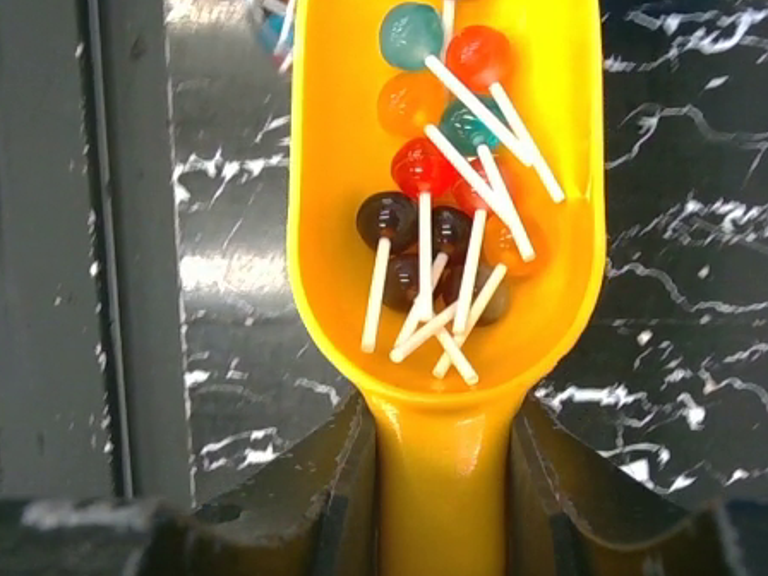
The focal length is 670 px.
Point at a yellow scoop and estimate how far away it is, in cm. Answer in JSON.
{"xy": [441, 426], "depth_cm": 11.3}
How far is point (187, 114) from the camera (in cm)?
35.1
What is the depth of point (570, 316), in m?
0.12
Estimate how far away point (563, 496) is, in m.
0.08
